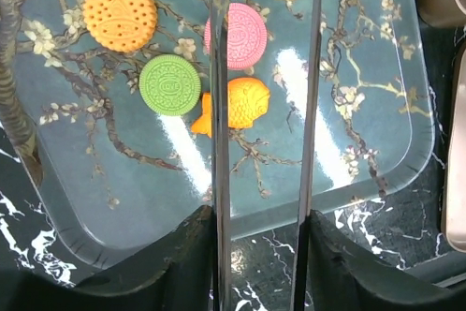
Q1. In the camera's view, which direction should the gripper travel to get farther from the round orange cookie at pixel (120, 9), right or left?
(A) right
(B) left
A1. A

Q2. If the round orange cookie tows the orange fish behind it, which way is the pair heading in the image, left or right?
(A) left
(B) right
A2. A

